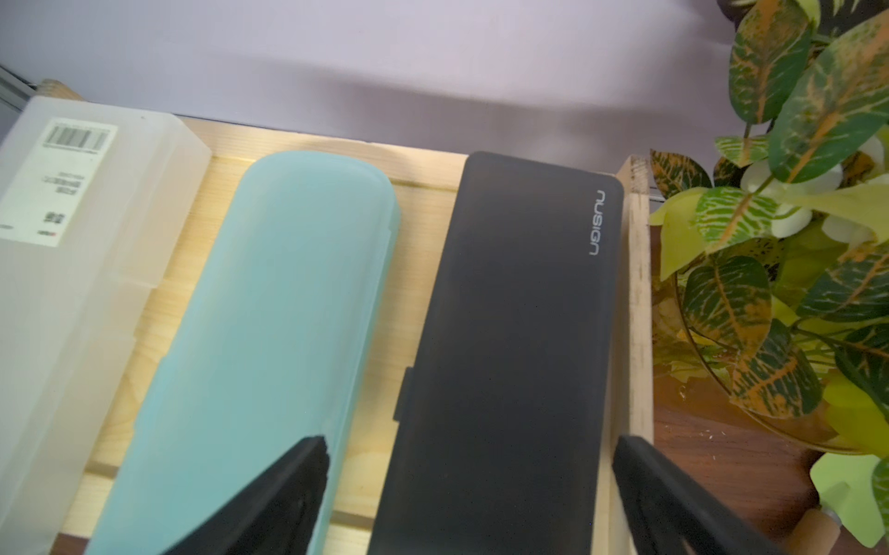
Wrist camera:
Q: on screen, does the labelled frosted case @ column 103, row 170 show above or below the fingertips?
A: above
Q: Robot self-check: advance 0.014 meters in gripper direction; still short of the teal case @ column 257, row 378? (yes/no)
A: yes
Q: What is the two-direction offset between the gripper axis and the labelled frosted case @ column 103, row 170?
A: left by 6.6 inches / up by 2.6 inches
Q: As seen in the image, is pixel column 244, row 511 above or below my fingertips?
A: below
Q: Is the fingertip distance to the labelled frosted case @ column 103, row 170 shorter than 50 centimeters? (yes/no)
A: yes
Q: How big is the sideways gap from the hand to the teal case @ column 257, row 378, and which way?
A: left by 3.3 inches
